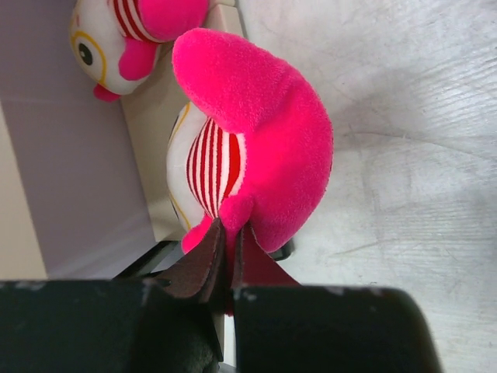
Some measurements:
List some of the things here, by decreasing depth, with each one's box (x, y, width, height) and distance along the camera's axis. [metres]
- beige box: [0, 0, 242, 279]; 0.408 m
- black plastic object: [116, 241, 61, 37]; 0.338 m

